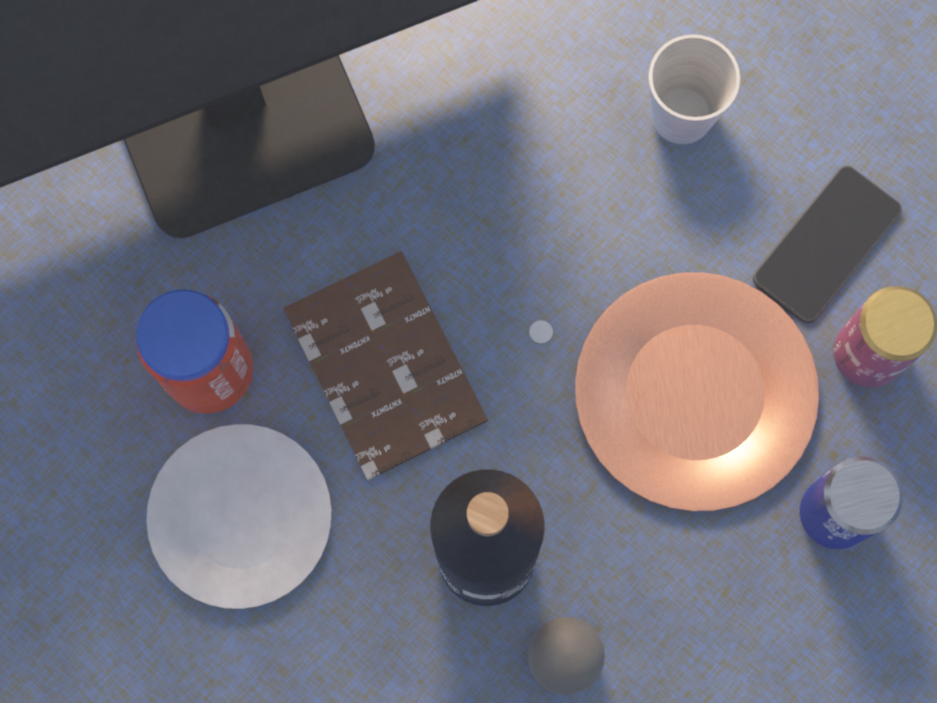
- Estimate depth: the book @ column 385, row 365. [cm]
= 157
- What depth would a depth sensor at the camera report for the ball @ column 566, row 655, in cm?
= 145
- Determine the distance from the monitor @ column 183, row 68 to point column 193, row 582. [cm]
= 45
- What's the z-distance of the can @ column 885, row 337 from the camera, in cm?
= 145
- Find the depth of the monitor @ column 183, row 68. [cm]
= 145
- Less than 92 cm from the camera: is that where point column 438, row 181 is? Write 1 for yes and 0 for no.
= 0
